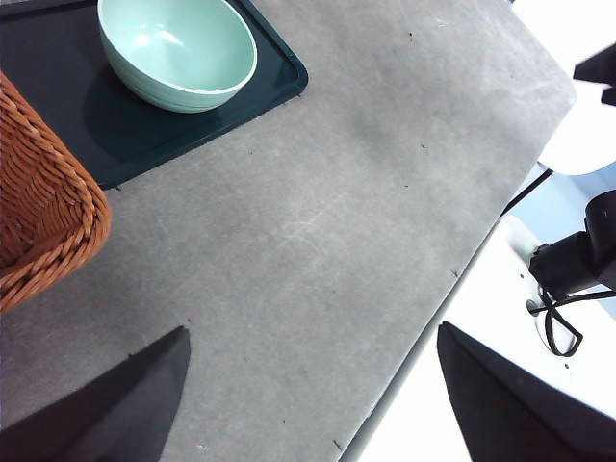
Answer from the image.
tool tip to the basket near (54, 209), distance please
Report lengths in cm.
About 20.6 cm.
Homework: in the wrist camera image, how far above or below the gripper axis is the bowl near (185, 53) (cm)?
8.3 cm up.
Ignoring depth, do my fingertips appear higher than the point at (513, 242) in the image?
No.
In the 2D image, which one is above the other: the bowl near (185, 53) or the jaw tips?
The bowl near (185, 53).
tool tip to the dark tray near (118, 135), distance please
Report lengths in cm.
About 28.3 cm.
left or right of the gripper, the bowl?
Left.
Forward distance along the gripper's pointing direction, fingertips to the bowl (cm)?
About 32.7 cm.
